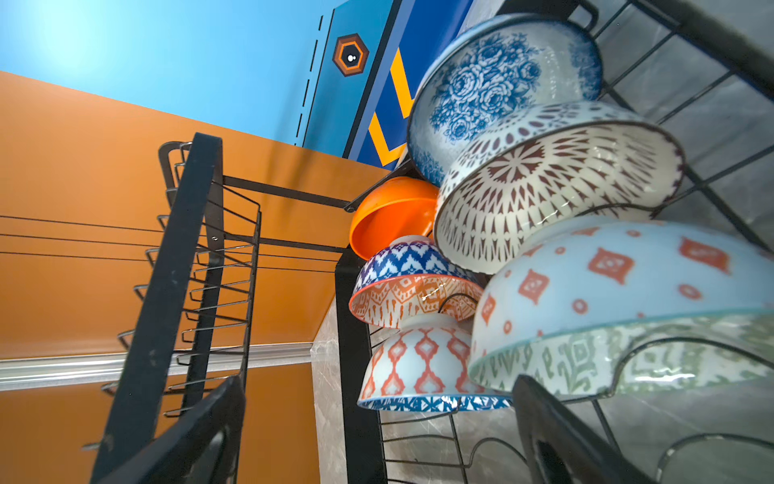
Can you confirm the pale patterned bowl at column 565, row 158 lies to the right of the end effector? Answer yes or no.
Yes.
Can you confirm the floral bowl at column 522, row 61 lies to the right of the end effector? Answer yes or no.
Yes.
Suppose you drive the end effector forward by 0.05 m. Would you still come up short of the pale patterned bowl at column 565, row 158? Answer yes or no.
Yes.
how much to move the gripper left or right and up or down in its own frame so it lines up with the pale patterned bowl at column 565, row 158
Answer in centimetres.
Right: 11.7 cm, up: 5.2 cm.
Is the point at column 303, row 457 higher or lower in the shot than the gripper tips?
Lower.
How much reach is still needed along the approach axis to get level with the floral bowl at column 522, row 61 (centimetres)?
16.3 cm.
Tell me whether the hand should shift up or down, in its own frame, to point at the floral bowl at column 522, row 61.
Up.
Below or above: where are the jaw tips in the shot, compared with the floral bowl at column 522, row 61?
Below.
